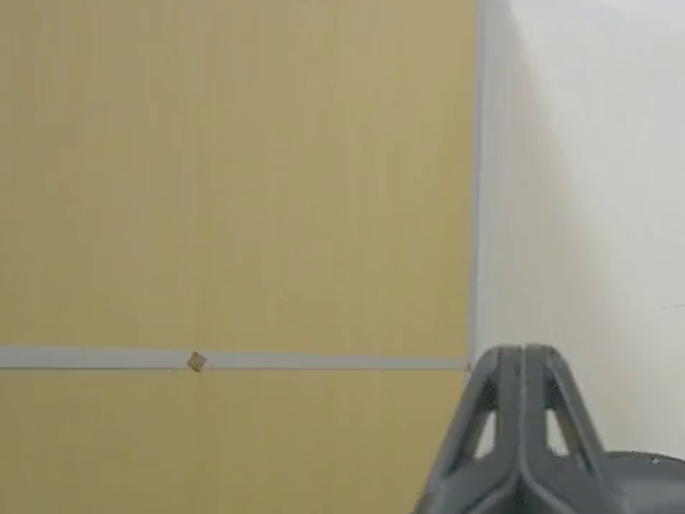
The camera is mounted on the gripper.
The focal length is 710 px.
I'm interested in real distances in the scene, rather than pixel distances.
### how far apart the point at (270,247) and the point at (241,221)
Around 5.0 cm, point to point.

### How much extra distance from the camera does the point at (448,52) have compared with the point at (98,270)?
Around 43.6 cm, I think.

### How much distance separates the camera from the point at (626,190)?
104.4 cm, roughly.

